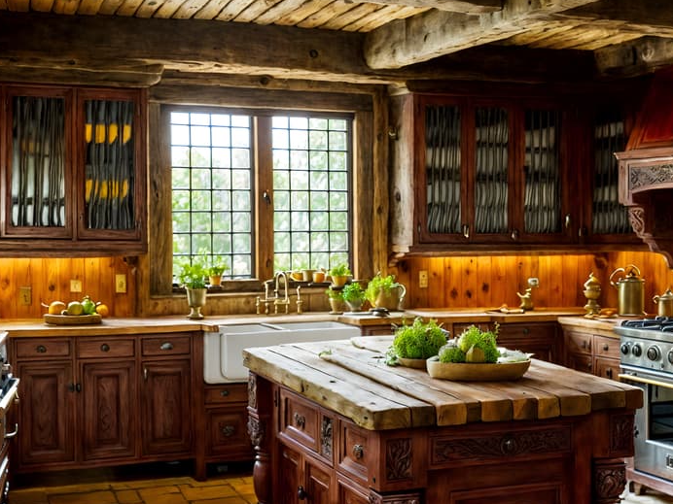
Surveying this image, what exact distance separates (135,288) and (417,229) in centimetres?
213

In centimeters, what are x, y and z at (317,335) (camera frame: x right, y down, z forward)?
(-13, 59, 650)

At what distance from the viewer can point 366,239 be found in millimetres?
7278

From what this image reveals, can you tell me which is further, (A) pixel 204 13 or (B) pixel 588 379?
(A) pixel 204 13

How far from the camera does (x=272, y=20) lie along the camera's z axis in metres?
6.12

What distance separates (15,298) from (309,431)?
3308mm

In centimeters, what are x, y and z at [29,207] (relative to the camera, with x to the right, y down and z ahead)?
(-203, -30, 615)

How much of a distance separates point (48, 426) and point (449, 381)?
3.24 metres

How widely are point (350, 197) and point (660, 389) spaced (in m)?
2.82

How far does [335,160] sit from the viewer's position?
7.33 m

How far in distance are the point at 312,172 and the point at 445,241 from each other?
1185mm

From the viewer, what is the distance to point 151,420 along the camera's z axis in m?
6.16

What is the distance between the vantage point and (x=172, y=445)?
20.4 ft

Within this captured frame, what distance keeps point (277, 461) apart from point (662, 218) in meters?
3.61

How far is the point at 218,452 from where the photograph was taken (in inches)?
247

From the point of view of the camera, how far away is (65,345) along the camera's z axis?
593cm

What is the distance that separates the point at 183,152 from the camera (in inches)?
272

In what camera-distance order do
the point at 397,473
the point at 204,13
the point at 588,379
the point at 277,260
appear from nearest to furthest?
the point at 397,473 → the point at 588,379 → the point at 204,13 → the point at 277,260

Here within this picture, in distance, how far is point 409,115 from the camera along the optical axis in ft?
22.9

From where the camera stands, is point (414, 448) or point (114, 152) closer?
point (414, 448)

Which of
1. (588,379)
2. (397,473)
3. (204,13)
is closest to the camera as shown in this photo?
(397,473)

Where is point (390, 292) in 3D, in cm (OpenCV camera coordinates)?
(40, 31, 688)
